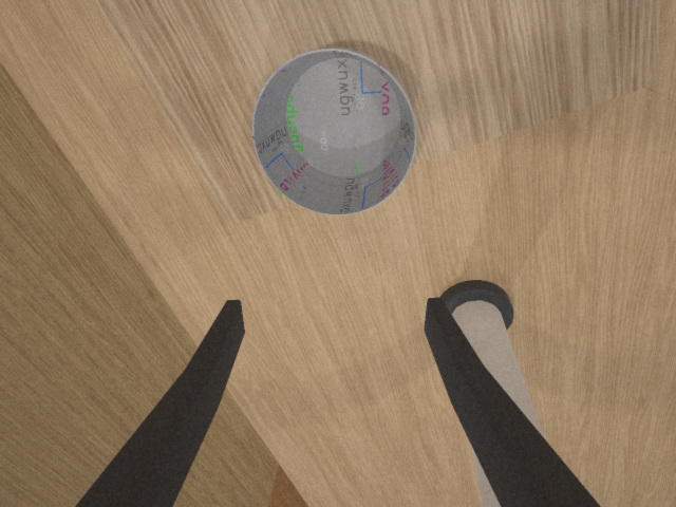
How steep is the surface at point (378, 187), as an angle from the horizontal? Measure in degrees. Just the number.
82

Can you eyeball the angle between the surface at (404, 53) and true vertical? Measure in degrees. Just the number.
90

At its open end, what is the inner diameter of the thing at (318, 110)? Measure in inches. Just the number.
5

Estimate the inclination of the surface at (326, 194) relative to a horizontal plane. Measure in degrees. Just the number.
80

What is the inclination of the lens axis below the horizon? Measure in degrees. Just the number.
56

